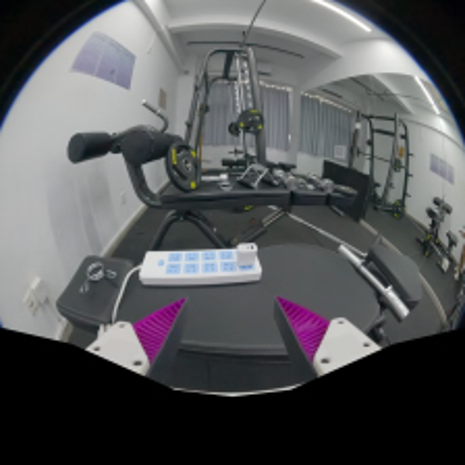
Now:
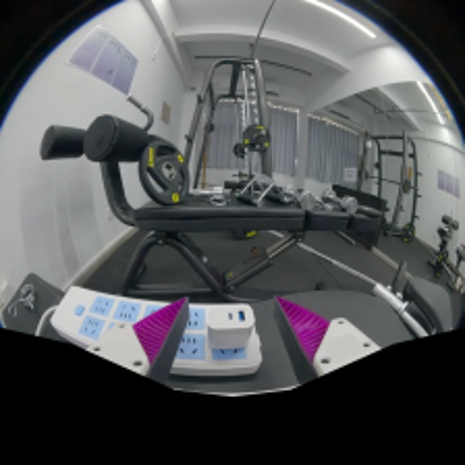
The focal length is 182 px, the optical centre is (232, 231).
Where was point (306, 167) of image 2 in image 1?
[299, 142]
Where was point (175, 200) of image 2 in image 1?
[193, 187]
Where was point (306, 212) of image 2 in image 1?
[291, 192]
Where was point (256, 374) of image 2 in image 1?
[259, 280]
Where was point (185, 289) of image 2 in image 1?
hidden
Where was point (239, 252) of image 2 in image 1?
[239, 223]
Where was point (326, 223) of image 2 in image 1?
[307, 200]
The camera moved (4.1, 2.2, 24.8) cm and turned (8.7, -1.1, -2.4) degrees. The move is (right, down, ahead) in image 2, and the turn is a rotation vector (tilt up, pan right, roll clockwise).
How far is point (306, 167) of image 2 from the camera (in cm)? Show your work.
Same point in image 1: (299, 142)
Lens distortion: too large to triangulate
Estimated depth ≈ 425.5 cm
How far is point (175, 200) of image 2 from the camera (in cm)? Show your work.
Same point in image 1: (193, 187)
Lens distortion: small
With the camera's turn undone = (193, 187) rotated by (-8.7, 1.1, 2.4) degrees = (199, 214)
Parallax in x = 199 - 175 = 24 px
Pixels from centre = 199 - 232 = -33 px
Depth = (focal length × move right - pixels from centre × move ahead) / parallax = (182 × 4.1 - (-33) × 24.8) / 24 = (746.2 - (-818.4)) / 24 = 1564.6 / 24 = 65.2 cm
